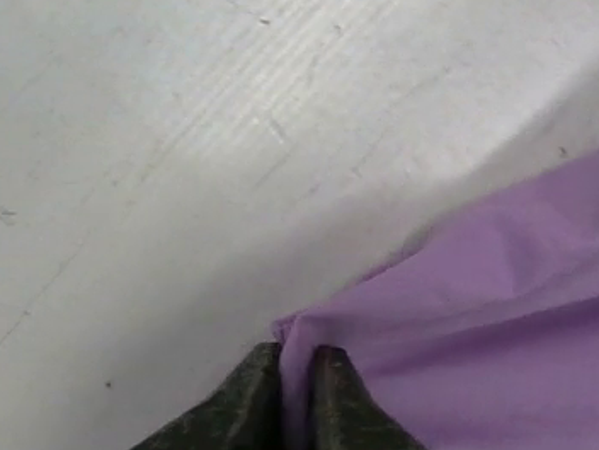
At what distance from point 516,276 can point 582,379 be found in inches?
1.39

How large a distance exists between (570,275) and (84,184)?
13.1 cm

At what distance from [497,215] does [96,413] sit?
0.121 metres

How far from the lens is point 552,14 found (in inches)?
7.07

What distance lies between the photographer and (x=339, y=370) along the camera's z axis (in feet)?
0.399

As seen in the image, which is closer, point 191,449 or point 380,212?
point 191,449

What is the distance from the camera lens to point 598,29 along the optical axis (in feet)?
0.593

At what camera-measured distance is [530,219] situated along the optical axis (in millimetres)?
177

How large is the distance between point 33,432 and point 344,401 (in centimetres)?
11.3

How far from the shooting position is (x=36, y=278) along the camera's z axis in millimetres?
177

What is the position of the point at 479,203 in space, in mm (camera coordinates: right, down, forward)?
(49, -6, 181)

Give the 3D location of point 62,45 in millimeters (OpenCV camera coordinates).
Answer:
(-59, -44, 173)

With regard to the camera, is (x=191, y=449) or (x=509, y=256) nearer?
(x=191, y=449)

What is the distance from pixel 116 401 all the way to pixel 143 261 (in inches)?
1.55

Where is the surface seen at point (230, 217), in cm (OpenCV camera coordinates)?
(-1.8, -0.2, 17.9)

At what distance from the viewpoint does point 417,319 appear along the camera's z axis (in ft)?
0.572

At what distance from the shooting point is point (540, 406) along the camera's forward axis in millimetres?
178

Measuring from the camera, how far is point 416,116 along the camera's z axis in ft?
0.589

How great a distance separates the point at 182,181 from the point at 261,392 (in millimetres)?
80

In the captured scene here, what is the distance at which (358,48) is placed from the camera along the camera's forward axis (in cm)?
17.7
